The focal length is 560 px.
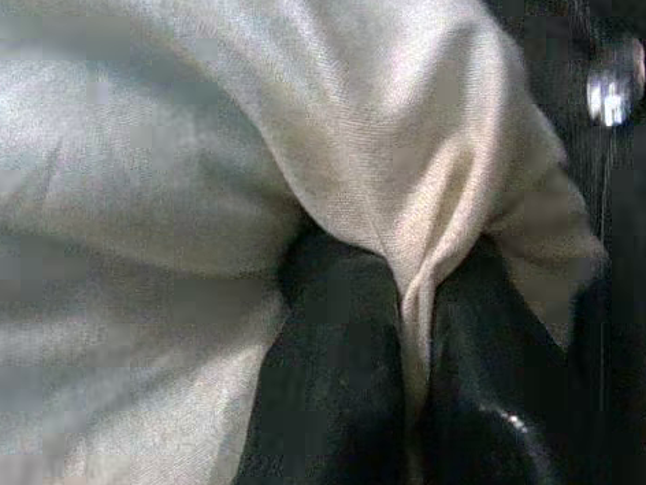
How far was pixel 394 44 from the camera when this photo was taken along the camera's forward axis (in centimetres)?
8.2

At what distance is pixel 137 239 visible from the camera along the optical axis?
8.0cm

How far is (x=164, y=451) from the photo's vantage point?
0.083 meters

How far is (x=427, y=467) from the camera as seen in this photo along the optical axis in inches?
2.66

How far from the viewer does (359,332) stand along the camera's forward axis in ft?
0.212

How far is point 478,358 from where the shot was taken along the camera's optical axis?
0.061m

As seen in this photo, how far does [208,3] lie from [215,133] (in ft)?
0.059

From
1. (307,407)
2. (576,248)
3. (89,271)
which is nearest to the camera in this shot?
(307,407)

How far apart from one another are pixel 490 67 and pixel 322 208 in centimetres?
3.3

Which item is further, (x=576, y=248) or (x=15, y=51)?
(x=576, y=248)

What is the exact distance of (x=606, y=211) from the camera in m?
0.144

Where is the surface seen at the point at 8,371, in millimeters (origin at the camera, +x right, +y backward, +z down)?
(-44, -81, 18)

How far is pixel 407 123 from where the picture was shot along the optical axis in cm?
7.7

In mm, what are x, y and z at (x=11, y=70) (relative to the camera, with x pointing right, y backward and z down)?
(-44, -78, -24)

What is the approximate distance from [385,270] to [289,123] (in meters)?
0.024

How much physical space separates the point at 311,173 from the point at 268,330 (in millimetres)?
28

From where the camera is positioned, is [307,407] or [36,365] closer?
[307,407]

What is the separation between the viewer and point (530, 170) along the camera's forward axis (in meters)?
0.086

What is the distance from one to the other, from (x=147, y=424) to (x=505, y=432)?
0.054 meters

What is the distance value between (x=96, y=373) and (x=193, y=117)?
0.133 ft

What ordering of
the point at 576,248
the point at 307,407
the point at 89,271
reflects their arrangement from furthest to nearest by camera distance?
the point at 576,248, the point at 89,271, the point at 307,407

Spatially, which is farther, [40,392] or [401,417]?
[40,392]

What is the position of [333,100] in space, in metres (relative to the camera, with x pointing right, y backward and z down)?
(0.001, -0.076, -0.020)
